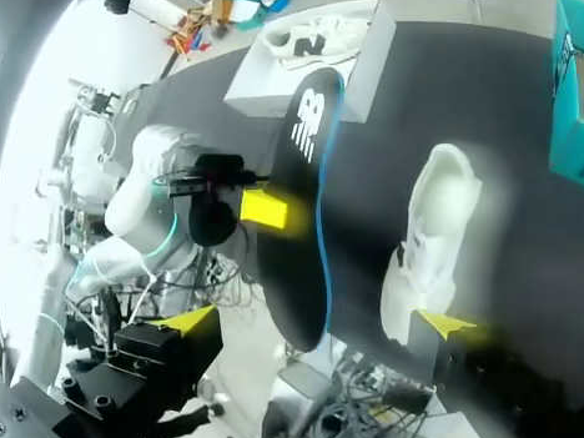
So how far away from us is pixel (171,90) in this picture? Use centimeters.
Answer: approx. 127.6 cm
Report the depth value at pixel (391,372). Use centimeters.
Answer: approx. 91.6 cm
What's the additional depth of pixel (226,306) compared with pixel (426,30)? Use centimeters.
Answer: approx. 137.1 cm
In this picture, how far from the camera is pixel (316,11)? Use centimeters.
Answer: approx. 50.4 cm
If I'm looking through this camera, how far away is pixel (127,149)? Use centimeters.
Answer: approx. 166.3 cm
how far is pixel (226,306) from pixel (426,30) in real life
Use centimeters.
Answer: approx. 188.6 cm
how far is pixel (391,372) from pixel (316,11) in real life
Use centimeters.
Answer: approx. 128.5 cm
